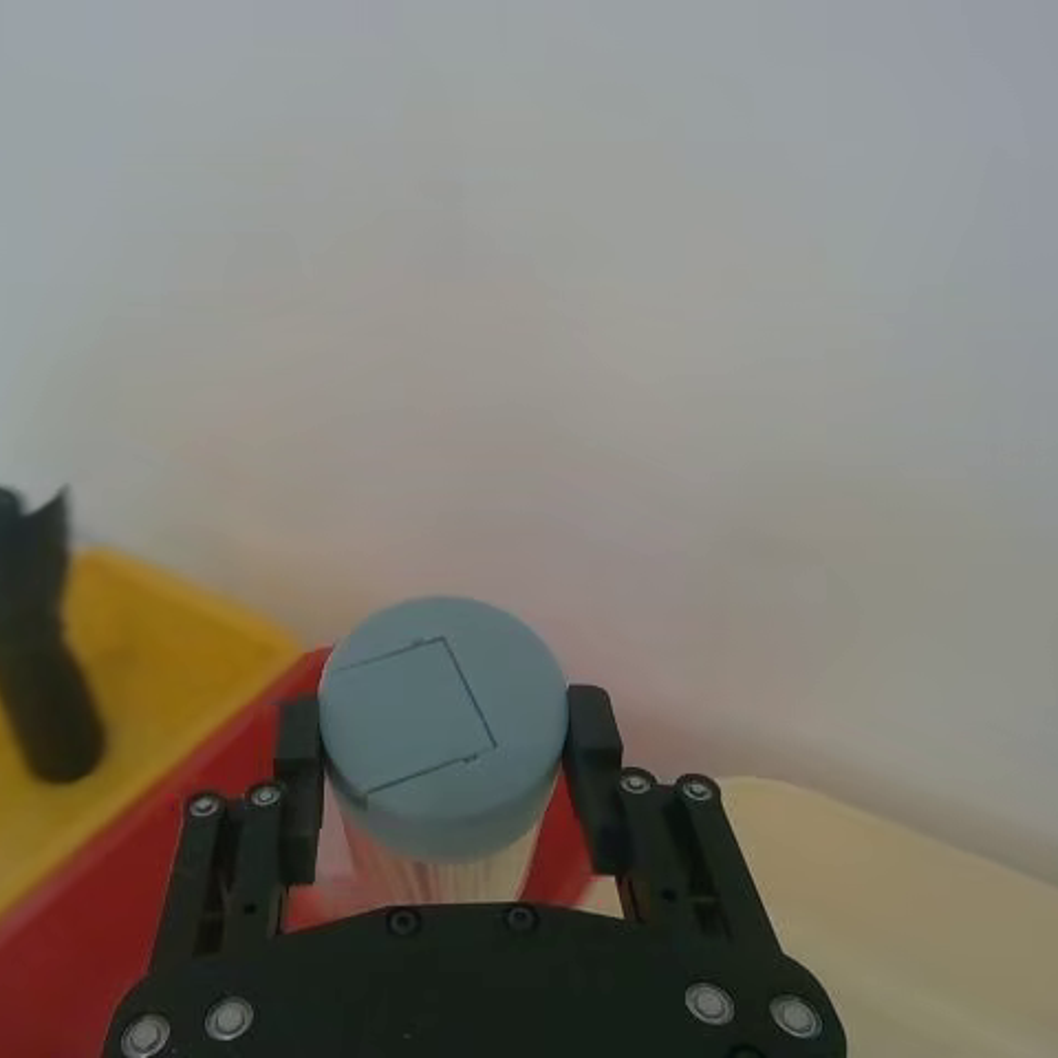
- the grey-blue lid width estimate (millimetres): 45
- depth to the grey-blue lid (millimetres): 161
